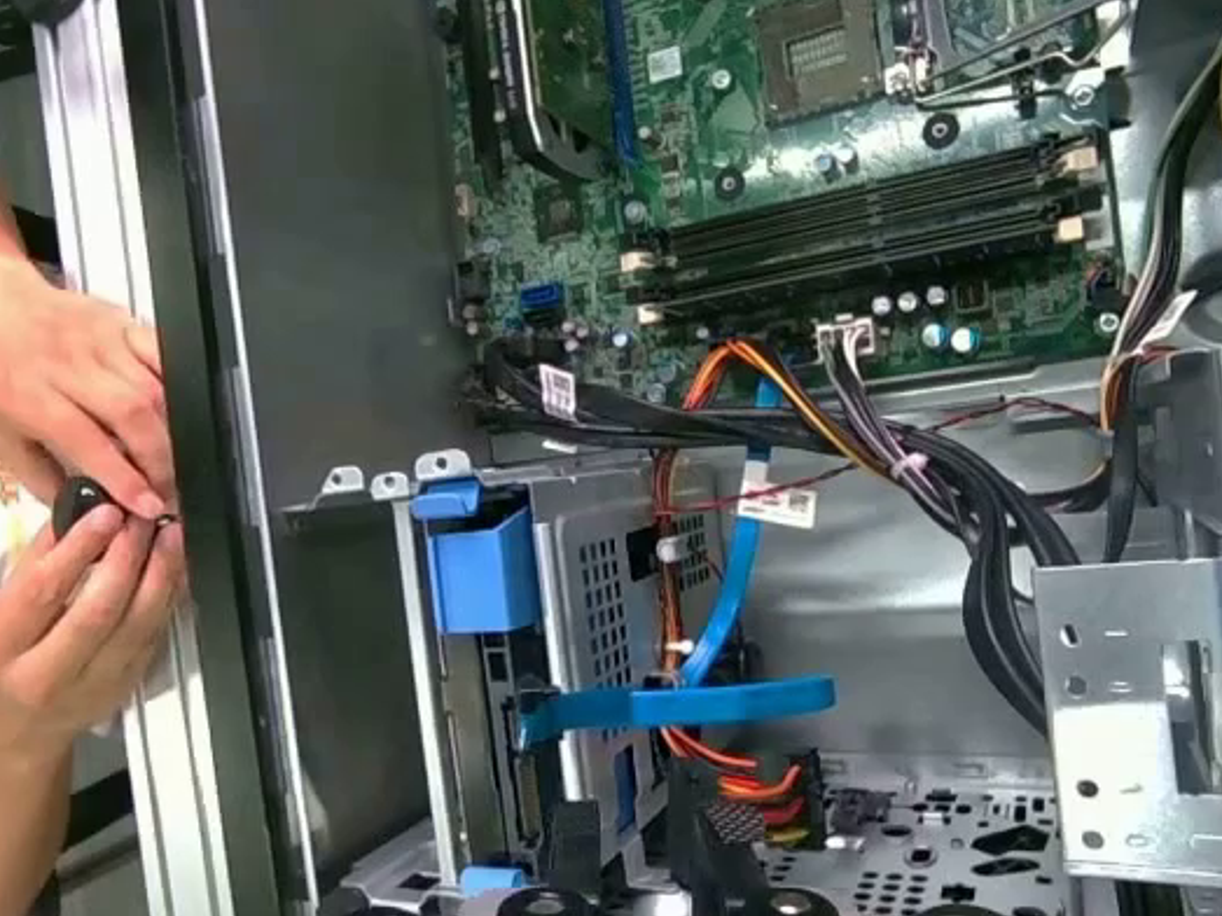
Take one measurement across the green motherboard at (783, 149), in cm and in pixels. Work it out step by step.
True span ≈ 24.5 cm
Endpoints: (456, 162), (1103, 137)
Span in pixels = sqrt((1103 - 456)^2 + (162 - 137)^2) = 647 px
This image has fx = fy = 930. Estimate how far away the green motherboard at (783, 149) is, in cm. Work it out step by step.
Distance from the camera = focal length * true span / span in pixels = 930 * 24.5 / 647 = 35.2 cm
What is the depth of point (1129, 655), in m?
0.171
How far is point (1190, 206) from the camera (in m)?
0.286
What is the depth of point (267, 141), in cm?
28.2
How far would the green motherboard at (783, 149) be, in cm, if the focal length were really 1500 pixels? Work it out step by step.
Distance from the camera = focal length * true span / span in pixels = 1500 * 24.5 / 647 = 56.8 cm
